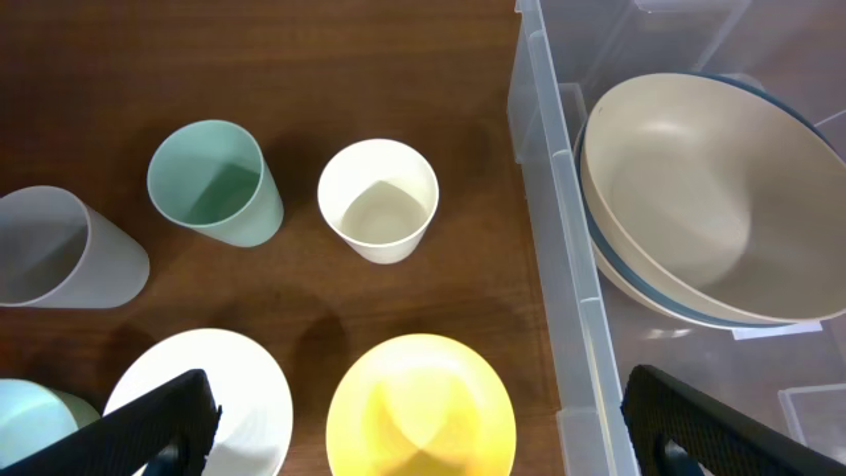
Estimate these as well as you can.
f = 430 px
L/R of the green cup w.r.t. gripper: left
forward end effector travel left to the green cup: 25.2 centimetres
